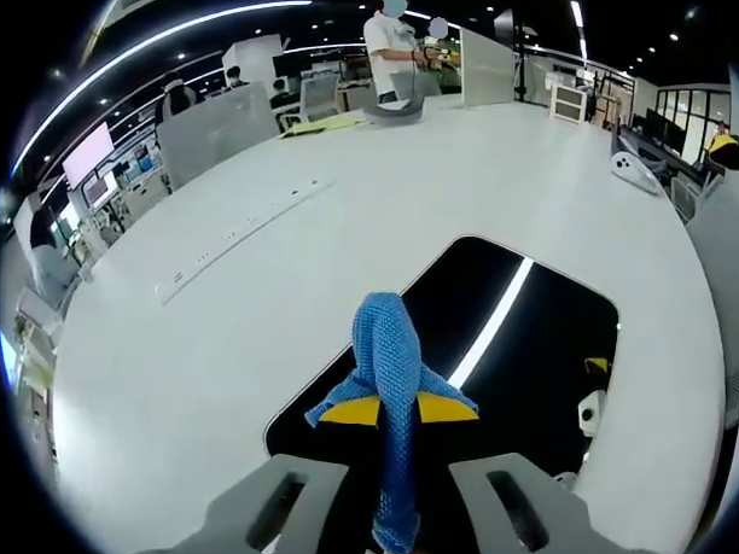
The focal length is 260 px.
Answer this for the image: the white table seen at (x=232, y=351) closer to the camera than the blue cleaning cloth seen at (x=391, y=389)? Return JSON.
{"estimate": false}

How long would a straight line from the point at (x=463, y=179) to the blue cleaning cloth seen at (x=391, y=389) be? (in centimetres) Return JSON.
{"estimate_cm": 30.2}

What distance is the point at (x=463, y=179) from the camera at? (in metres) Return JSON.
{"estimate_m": 0.312}

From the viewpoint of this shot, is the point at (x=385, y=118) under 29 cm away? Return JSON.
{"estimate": false}

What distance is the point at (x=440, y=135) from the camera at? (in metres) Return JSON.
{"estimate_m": 0.485}

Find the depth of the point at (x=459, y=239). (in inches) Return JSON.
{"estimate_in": 8.5}

